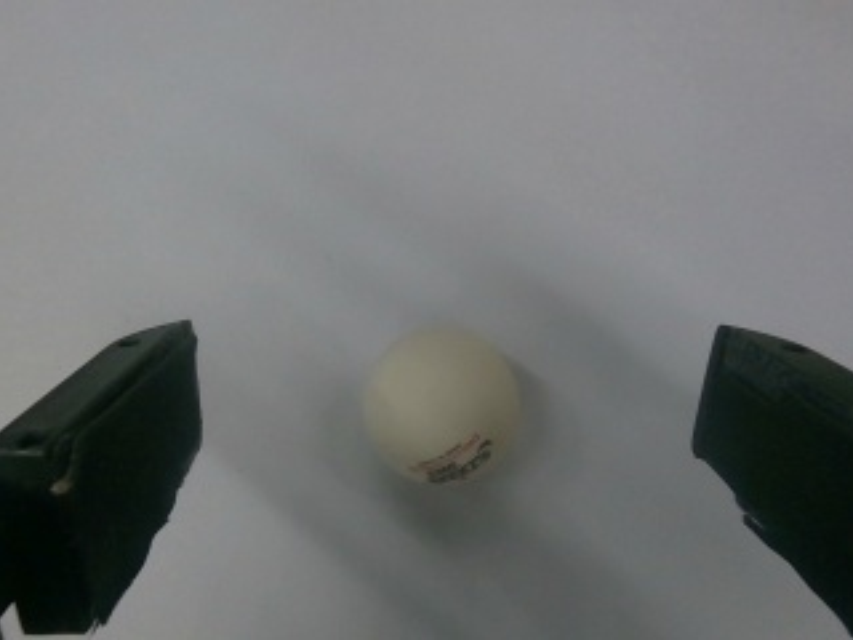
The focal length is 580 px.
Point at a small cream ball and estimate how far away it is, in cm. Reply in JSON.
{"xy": [441, 404], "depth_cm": 13.4}
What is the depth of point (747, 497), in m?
0.080
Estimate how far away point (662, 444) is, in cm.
16.7
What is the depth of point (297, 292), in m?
0.184
